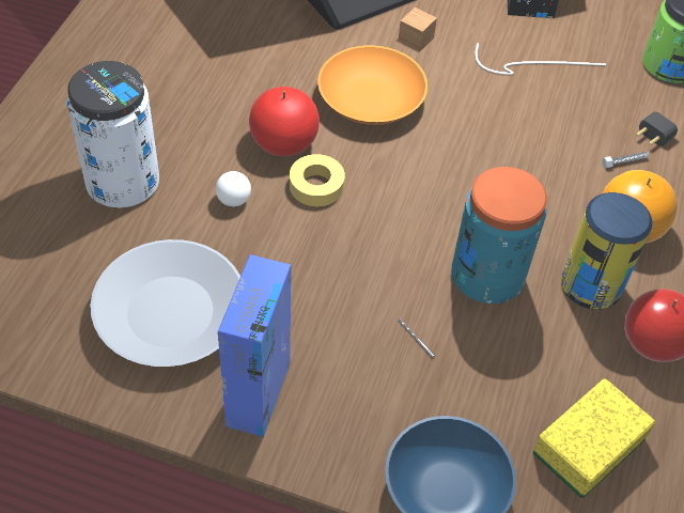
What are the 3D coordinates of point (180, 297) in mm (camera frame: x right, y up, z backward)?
(-171, -44, -1103)

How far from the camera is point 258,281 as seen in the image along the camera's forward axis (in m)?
0.916

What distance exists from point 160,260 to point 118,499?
95.6 cm

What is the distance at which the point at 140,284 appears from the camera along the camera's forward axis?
110.9cm

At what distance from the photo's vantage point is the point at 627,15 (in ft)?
4.660

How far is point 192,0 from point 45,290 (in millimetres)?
495

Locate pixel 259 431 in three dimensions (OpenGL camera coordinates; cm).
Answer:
(-8.0, -16.8, -100.5)

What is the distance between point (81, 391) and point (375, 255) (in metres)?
0.346

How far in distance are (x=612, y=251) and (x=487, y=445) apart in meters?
0.228

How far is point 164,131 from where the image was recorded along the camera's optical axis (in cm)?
125.2

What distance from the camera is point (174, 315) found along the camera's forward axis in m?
1.089

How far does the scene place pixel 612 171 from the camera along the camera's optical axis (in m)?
1.246

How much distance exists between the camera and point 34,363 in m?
1.050

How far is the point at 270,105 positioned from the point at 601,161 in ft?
1.311

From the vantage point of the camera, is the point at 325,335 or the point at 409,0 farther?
the point at 409,0

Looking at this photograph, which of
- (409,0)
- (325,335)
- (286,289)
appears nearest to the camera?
(286,289)

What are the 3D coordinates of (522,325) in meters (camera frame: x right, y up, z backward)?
(0.189, -0.073, -1.107)

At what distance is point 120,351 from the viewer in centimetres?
103.8

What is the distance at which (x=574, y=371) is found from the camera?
1076mm

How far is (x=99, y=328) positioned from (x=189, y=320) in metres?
0.093

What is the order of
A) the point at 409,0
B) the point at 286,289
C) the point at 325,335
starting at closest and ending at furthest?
1. the point at 286,289
2. the point at 325,335
3. the point at 409,0

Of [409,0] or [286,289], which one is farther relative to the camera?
[409,0]
